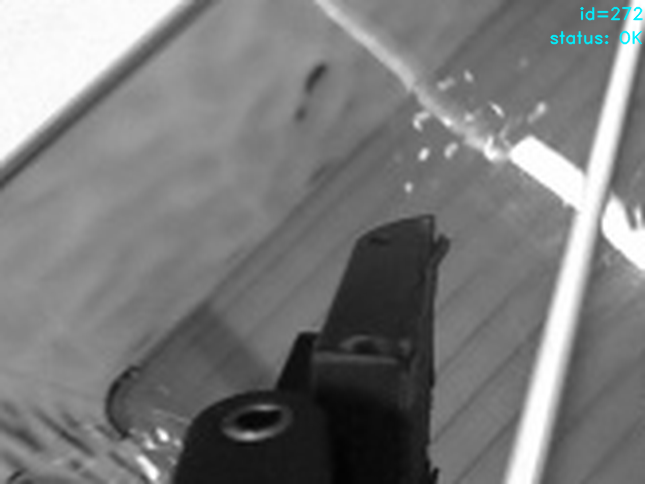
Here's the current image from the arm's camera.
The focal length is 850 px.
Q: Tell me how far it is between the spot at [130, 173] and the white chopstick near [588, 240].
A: around 10.3 centimeters
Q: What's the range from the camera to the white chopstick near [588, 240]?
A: around 19.6 centimeters
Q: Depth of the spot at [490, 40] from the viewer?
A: around 22.4 centimeters
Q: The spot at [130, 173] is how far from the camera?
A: around 18.2 centimeters
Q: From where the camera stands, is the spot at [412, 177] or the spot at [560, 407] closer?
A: the spot at [560, 407]
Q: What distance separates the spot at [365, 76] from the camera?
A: around 21.1 centimeters
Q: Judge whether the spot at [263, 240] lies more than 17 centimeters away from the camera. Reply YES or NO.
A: YES
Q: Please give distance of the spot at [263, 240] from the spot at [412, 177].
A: around 4.2 centimeters
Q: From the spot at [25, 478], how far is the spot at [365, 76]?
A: around 11.5 centimeters
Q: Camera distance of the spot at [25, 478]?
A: around 16.3 centimeters
